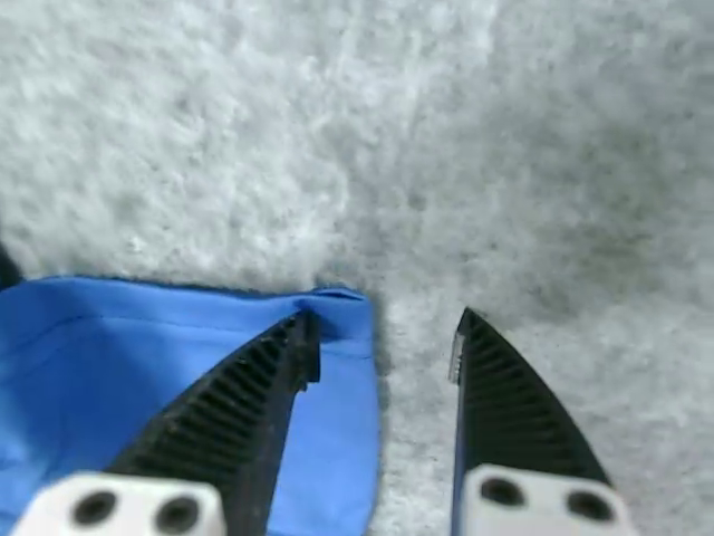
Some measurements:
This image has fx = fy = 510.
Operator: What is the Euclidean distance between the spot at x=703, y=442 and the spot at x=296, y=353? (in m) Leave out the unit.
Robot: 0.124
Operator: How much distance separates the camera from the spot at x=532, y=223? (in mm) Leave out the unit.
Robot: 106
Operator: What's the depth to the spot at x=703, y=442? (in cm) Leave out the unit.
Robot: 14.7
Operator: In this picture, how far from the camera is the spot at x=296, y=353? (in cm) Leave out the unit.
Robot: 11.5
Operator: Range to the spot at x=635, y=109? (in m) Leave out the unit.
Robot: 0.091
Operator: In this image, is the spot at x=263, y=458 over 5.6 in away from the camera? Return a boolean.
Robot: False
